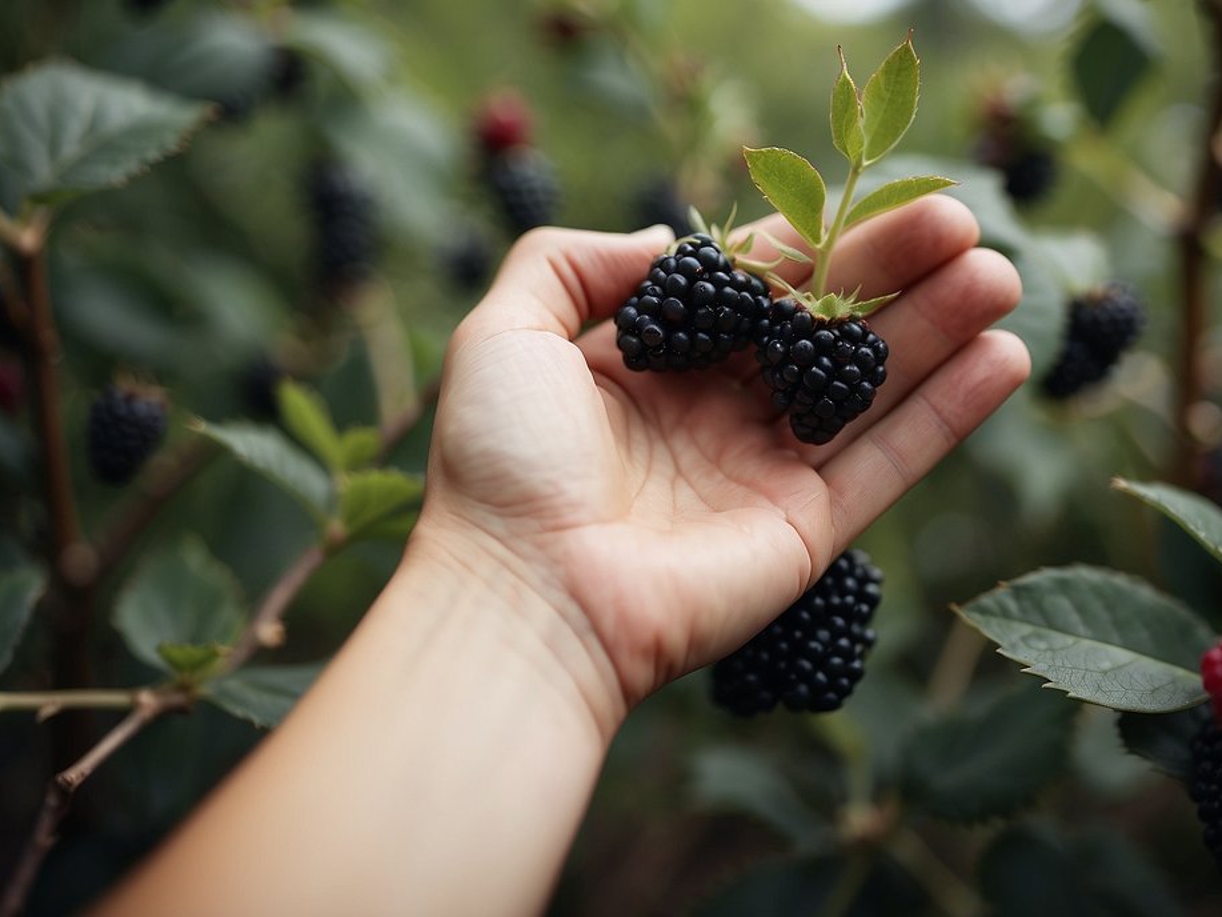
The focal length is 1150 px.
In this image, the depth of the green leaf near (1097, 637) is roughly twenty-one centimetres.
